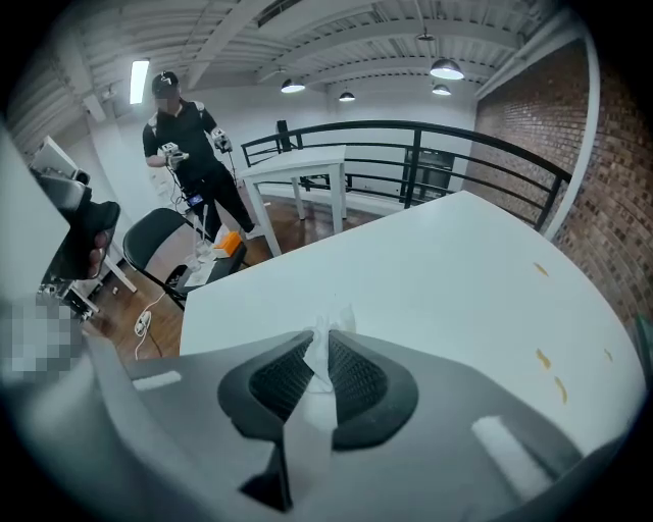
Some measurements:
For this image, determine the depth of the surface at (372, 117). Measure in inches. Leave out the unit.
151.1
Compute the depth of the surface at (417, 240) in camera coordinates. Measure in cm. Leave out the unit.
17.9
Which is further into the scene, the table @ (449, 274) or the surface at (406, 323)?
table @ (449, 274)
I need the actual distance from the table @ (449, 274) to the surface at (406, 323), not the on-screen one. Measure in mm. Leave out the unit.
78
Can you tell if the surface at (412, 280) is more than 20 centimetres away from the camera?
no
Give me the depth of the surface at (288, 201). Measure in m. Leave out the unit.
2.304
